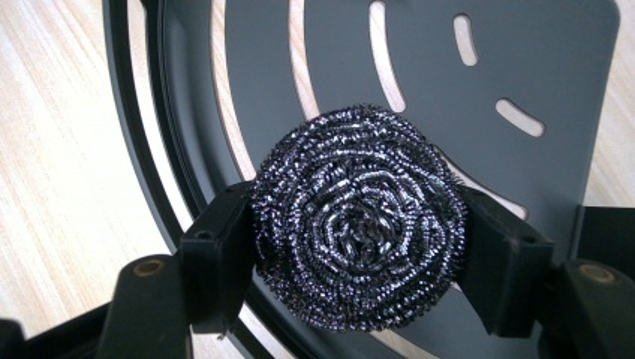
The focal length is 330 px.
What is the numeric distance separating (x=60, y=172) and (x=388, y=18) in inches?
7.37

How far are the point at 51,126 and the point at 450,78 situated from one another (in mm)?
207

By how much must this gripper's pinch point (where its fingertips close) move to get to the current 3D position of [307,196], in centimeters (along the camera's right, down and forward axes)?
(-1.1, -0.3, -4.1)

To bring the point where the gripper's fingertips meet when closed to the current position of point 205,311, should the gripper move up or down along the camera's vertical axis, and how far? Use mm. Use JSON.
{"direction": "down", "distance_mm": 20}

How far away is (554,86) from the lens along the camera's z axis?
0.15 m

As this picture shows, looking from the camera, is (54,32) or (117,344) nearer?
(117,344)

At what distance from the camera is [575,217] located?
151mm

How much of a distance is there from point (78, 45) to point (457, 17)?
0.641ft

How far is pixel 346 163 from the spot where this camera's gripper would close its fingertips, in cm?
4.3

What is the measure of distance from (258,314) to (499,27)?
183 millimetres

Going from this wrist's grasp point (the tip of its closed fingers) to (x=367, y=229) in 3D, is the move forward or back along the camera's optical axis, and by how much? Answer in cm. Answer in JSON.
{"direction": "back", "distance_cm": 4.5}

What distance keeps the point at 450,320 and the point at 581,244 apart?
6.9 cm

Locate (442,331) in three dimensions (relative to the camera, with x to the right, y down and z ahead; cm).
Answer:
(6.0, 7.3, 15.5)

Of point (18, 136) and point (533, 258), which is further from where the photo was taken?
point (18, 136)

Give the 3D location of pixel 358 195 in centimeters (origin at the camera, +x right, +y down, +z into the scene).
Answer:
(0.9, 0.3, 6.8)

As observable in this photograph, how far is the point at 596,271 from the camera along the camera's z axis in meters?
0.06

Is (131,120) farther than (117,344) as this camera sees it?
Yes

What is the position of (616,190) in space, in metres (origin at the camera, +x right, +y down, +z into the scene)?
(0.140, 0.005, 0.151)

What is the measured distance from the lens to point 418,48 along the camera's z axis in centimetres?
15.9

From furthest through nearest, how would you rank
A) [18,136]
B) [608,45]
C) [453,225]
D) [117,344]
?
1. [18,136]
2. [608,45]
3. [453,225]
4. [117,344]

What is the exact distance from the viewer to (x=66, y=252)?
170 mm

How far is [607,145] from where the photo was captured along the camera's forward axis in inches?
5.98

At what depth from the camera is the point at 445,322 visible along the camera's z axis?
0.15 meters

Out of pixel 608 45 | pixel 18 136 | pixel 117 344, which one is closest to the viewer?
pixel 117 344

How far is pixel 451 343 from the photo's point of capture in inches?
6.09

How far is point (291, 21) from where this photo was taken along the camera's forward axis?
16.2 centimetres
